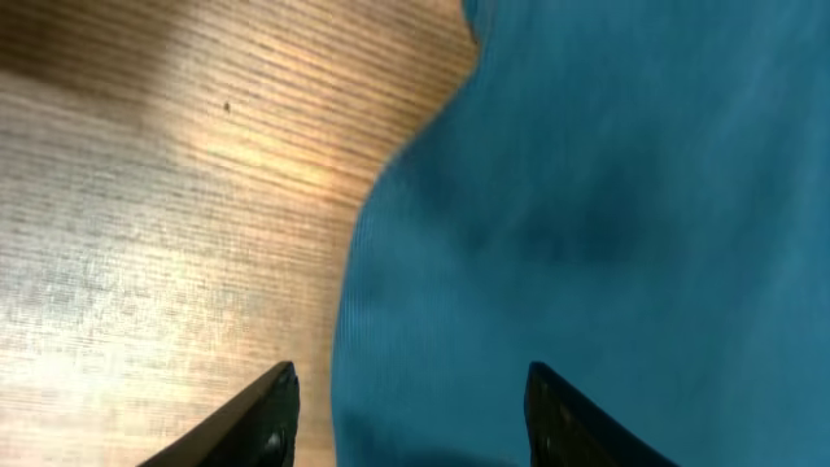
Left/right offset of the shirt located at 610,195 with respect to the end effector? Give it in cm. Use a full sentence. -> The sideways correction needed to align the end effector with the shirt located at 610,195 is 6.2 cm right.
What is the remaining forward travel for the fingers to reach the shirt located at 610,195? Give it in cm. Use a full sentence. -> Measured along the approach axis, the fingertips are short of the shirt located at 610,195 by 5.4 cm.
